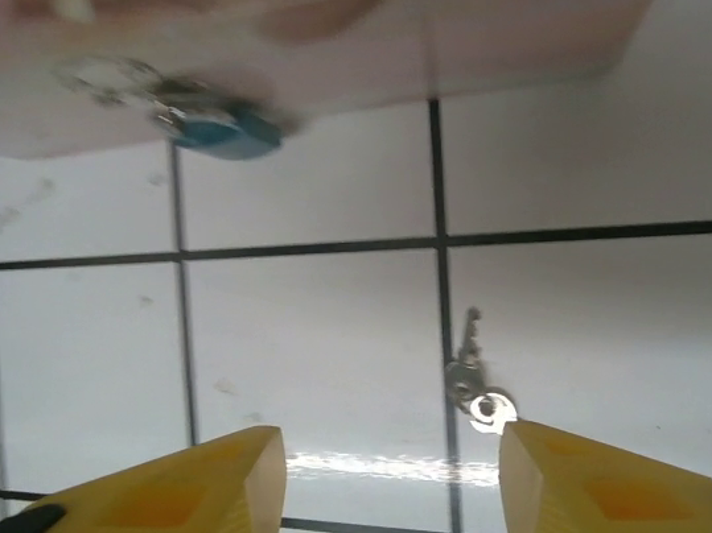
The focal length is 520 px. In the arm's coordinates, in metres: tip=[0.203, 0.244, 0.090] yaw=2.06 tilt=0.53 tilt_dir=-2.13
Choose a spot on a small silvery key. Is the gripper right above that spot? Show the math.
Small silvery key: at (200, 118)
Going straight down, the gripper lands at: (458, 361)
Error right in the image ≈ -0.059 m
Error up in the image ≈ 0.072 m
Image right, in the arm's axes = (cos(yaw), sin(yaw)) = (cos(2.06), sin(2.06)) = (-0.470, 0.883)
Image up, in the arm's axes = (-sin(yaw), cos(yaw)) = (-0.883, -0.470)
Move = error right × image right + error up × image up = -0.059 × (-0.470, 0.883) + 0.072 × (-0.883, -0.470) = (-0.036, -0.086) m
New position = tip + move = (0.203, 0.244) + (-0.036, -0.086) = (0.167, 0.158) m
Distance to move = √((-0.036)² + (-0.086)²) = 0.093 m
Lined up (within 0.02 m)? 0.093 ≥ 0.02, so no
